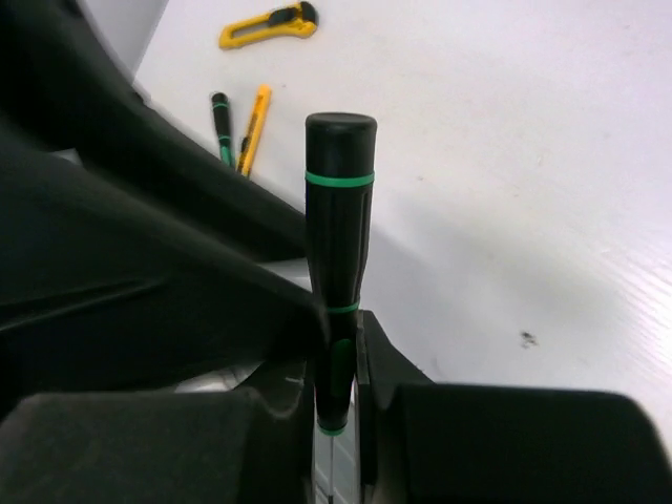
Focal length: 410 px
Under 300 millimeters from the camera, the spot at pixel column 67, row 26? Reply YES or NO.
YES.
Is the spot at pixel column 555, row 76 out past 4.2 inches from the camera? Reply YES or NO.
YES.
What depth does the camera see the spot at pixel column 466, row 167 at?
About 27.8 centimeters.
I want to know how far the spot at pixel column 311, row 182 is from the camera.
About 9.6 centimeters.
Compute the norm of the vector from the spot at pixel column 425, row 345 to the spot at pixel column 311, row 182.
About 20.9 centimeters.
